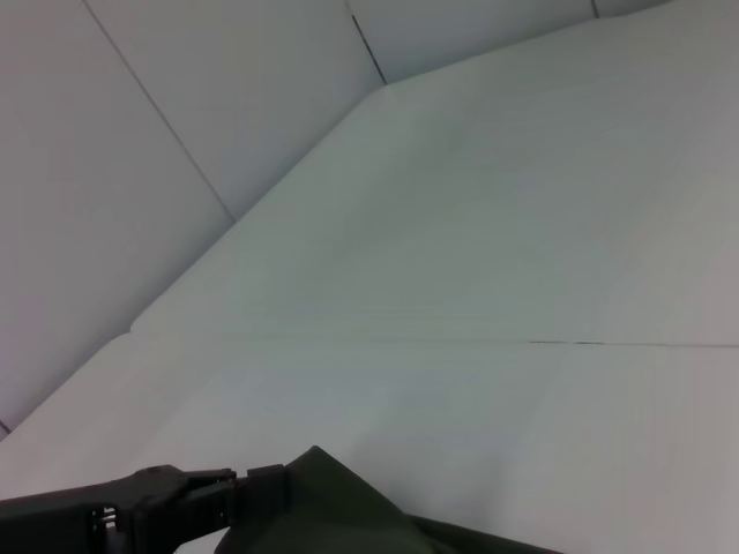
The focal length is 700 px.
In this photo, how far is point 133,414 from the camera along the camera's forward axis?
640 mm

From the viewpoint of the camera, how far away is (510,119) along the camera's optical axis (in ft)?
2.537

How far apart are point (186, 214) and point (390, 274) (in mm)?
430

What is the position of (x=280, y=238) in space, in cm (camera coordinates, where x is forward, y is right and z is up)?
(83.0, -11.4, 5.1)

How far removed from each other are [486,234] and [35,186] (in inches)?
20.78

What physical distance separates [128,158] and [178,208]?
9.0 centimetres

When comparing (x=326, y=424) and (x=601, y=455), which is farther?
(x=326, y=424)

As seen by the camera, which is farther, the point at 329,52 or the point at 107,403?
the point at 329,52

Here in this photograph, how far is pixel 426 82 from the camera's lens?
1.075 meters

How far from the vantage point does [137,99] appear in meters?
0.889

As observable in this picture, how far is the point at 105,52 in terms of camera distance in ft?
2.818

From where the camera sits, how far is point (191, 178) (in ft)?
3.103

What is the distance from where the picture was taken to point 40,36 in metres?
0.802

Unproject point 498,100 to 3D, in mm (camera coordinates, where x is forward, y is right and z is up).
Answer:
(842, 147, 216)

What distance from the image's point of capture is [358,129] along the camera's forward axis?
1046 mm

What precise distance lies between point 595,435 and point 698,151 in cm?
28.0

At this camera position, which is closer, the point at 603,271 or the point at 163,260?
the point at 603,271
